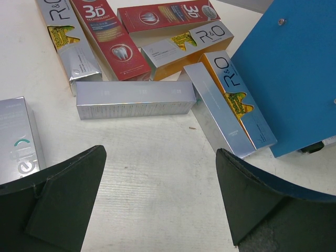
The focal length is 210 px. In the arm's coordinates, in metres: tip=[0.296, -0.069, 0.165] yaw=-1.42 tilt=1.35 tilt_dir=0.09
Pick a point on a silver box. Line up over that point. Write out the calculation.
Silver box: pixel (135, 100)
Where the gripper would land: (136, 188)
Offset right in the image ≈ -0.015 m
Offset up in the image ≈ 0.108 m
Image right, in the arm's axes = (cos(yaw), sin(yaw)) = (cos(-1.42), sin(-1.42)) = (0.150, -0.989)
Image up, in the arm's axes = (-sin(yaw), cos(yaw)) = (0.989, 0.150)
Move = offset right × image right + offset up × image up = -0.015 × (0.150, -0.989) + 0.108 × (0.989, 0.150) = (0.105, 0.031) m
New position = tip + move = (0.296, -0.069) + (0.105, 0.031) = (0.401, -0.038) m
Length of the move = √(0.105² + 0.031²) = 0.109 m
Lined up already (within 0.02 m)? 0.109 ≥ 0.02, so no
